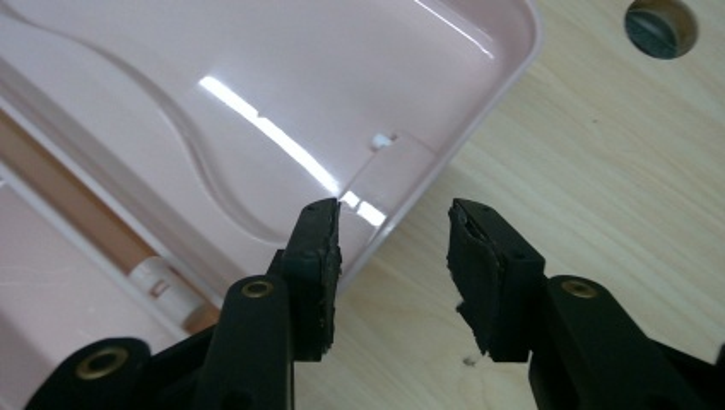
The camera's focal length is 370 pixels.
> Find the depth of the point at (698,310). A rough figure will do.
218 mm
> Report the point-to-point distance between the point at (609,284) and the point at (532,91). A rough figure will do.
130 mm
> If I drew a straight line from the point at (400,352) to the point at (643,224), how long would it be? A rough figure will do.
168 mm
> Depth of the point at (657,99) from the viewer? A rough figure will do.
242 mm
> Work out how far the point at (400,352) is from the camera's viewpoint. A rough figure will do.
215 mm
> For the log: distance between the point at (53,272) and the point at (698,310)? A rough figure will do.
385 mm
